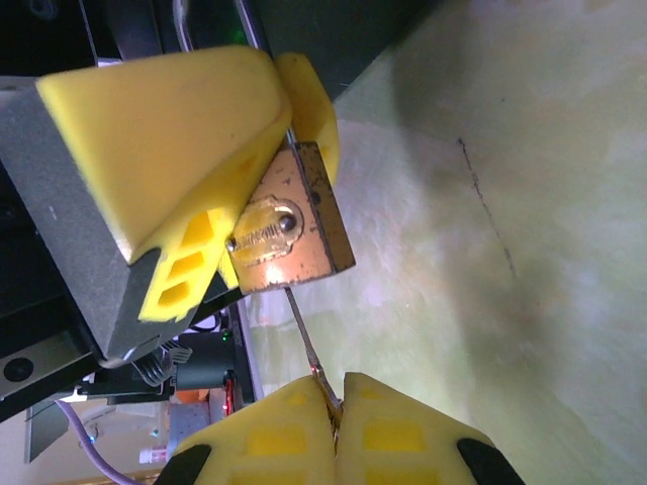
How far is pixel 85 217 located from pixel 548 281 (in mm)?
85

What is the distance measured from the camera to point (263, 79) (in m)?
0.066

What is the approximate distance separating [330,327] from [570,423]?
0.119 m

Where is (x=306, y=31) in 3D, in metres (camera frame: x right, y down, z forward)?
(-0.006, -0.068, 0.125)

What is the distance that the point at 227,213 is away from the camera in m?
0.077

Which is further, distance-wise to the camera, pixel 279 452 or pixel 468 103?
pixel 468 103

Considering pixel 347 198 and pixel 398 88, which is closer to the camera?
pixel 398 88

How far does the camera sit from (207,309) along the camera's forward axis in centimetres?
12.4

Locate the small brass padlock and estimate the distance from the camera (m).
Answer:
(292, 229), 0.076 m

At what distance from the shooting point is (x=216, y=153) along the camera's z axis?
64mm

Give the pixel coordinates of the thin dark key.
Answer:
(306, 340)

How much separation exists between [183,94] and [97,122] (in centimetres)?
1.5

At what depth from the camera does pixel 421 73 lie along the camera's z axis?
115 mm

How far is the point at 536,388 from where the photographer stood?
2.88 inches

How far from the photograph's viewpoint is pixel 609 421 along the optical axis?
6.0 cm

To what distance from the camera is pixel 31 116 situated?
0.069m

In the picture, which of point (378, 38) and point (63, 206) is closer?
point (63, 206)

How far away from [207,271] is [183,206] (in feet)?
0.098

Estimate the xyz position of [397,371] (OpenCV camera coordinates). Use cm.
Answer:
(2.2, 3.9, 12.1)
